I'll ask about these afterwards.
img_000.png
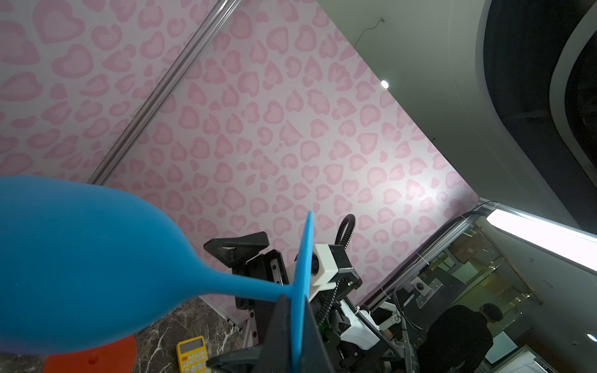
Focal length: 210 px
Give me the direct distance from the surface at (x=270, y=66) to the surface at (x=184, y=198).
520 mm
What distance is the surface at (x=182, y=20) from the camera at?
550 mm
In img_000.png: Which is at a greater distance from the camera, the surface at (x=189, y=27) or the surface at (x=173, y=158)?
the surface at (x=173, y=158)
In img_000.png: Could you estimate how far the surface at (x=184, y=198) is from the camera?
756 mm
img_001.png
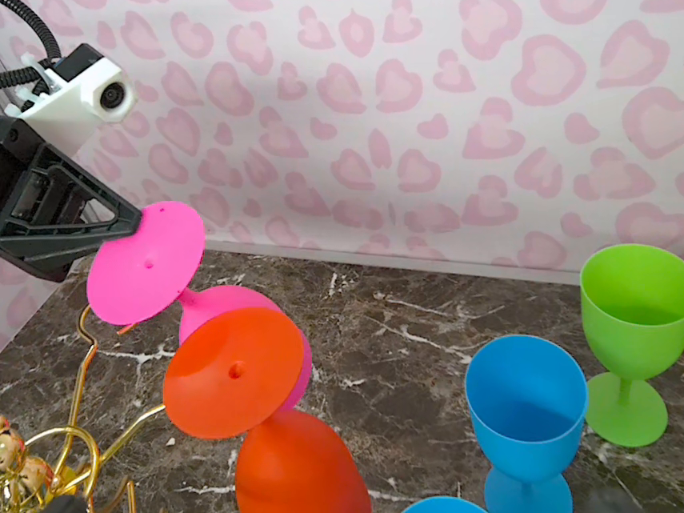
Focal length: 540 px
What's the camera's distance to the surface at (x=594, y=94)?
531 mm
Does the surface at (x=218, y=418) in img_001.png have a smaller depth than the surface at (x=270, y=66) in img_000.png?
yes
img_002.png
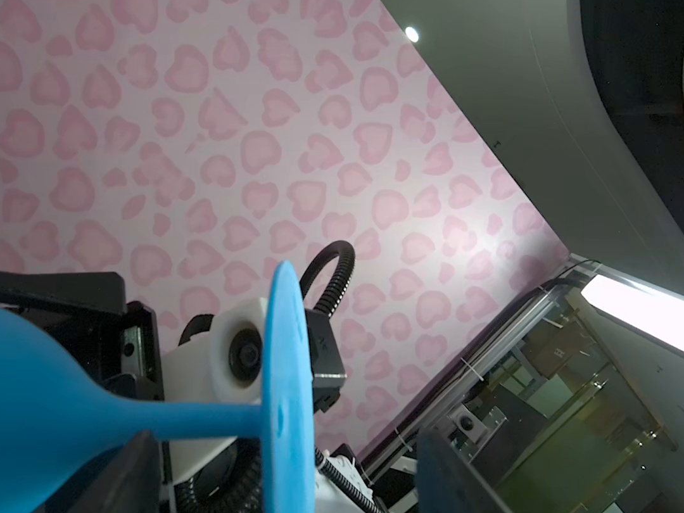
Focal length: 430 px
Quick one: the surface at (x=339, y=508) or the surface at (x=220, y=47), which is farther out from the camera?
the surface at (x=220, y=47)
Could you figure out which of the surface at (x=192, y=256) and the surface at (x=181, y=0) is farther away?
the surface at (x=192, y=256)
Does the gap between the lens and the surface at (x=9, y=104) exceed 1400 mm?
no
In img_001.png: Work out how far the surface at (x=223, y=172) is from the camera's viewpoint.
793 mm
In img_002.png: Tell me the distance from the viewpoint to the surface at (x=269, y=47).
663 mm
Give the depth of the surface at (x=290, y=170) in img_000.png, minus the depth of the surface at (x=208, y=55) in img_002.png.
103 mm
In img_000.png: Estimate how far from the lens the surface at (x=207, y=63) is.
661 mm
